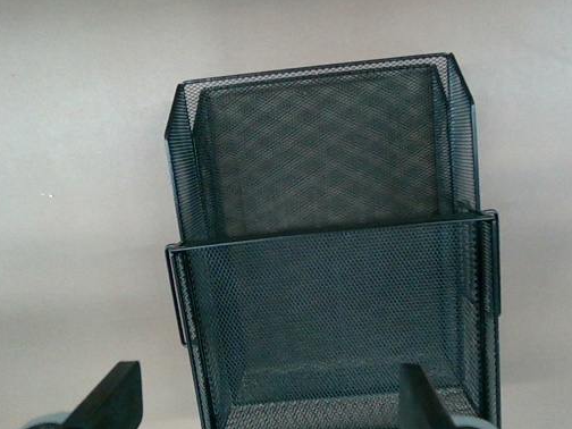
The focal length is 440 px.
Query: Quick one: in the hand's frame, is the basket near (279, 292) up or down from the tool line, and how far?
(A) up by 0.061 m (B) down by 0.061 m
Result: (B) down by 0.061 m
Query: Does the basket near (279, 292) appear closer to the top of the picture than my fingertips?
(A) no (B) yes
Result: (B) yes
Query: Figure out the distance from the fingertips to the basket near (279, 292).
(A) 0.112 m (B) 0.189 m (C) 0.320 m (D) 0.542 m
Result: (C) 0.320 m
